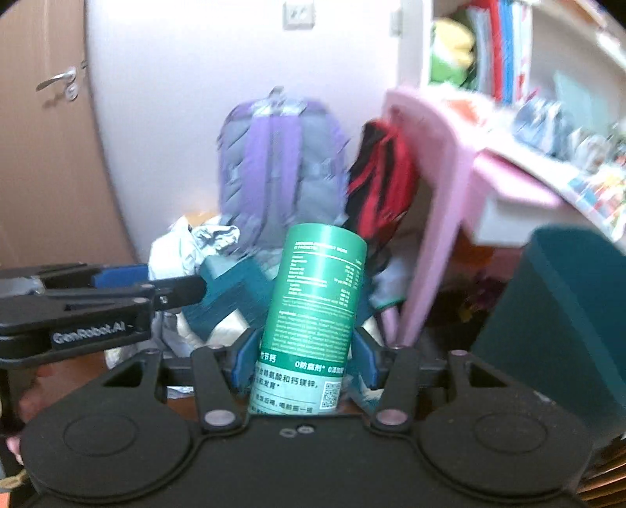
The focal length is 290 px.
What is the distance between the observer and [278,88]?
0.666m

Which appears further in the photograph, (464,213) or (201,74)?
(201,74)

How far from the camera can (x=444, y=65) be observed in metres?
0.506

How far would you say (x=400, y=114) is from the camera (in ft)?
2.054

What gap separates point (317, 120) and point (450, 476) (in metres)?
0.765

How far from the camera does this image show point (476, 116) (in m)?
0.462

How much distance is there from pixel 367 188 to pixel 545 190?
0.437 m

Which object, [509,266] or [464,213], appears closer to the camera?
[464,213]

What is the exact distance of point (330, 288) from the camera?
0.417 ft

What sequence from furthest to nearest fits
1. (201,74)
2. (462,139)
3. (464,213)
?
1. (201,74)
2. (464,213)
3. (462,139)

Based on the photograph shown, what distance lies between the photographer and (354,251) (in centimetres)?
13.6

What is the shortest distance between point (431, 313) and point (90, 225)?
120.3 centimetres

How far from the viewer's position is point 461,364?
0.078m

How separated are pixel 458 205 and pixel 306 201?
41.4 centimetres

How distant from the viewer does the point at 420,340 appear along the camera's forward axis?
491 mm

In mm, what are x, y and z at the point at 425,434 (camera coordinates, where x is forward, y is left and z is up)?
(49, -24, -34)

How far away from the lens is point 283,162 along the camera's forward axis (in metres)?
0.692

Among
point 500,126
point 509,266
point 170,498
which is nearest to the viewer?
point 170,498

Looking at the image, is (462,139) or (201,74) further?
(201,74)

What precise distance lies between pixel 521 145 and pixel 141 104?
1.029 metres

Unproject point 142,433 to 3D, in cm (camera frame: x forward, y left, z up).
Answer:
(4.5, 3.4, -3.4)

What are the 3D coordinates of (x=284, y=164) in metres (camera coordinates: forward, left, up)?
(0.692, 0.060, 0.252)

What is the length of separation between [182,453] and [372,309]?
0.616m
